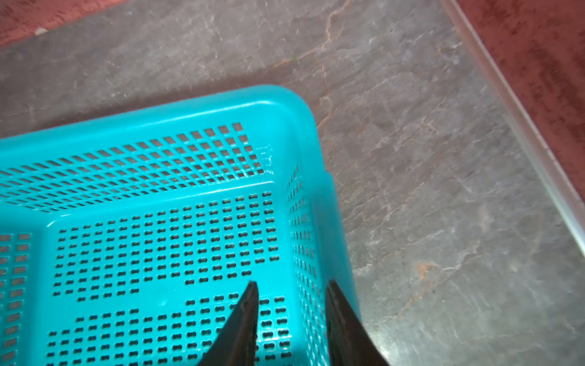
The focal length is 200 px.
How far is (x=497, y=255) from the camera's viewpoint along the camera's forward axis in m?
0.197

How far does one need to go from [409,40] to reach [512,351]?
1.031 ft

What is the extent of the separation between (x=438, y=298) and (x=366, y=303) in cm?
6.7

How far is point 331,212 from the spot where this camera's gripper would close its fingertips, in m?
0.050

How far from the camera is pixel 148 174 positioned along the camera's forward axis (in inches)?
7.63

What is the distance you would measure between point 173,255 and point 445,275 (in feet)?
0.913

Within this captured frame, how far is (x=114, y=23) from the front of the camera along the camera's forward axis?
0.308 m

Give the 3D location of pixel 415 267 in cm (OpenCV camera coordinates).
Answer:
(12.5, 8.0, 20.2)

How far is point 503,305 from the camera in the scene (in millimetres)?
188

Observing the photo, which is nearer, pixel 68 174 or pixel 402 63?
pixel 68 174

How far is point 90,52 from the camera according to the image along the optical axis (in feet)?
0.988

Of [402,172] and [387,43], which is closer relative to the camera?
[402,172]

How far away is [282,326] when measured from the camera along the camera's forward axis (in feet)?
0.654

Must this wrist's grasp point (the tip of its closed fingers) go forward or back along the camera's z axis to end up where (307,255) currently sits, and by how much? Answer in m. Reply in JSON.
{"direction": "forward", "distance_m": 0.051}

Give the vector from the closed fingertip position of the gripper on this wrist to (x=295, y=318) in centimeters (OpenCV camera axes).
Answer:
(0.6, 7.5, 10.4)

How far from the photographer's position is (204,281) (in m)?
0.214

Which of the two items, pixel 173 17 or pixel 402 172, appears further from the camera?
pixel 173 17

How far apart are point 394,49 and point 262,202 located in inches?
9.30

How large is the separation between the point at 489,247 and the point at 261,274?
0.225 metres

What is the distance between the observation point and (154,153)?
0.175 m

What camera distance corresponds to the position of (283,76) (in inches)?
10.25

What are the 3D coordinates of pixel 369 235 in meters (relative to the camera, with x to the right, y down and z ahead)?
(0.084, 0.054, 0.212)

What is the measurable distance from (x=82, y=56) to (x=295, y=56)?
0.314 meters

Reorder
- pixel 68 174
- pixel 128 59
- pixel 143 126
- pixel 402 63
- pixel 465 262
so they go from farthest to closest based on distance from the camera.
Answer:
pixel 128 59, pixel 402 63, pixel 465 262, pixel 68 174, pixel 143 126

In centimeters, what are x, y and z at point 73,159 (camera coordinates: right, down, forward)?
(-16.7, -1.4, 15.9)

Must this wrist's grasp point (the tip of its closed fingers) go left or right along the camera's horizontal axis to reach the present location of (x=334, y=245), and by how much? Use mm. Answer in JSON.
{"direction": "right", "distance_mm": 26}

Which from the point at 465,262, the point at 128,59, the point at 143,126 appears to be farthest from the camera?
the point at 128,59
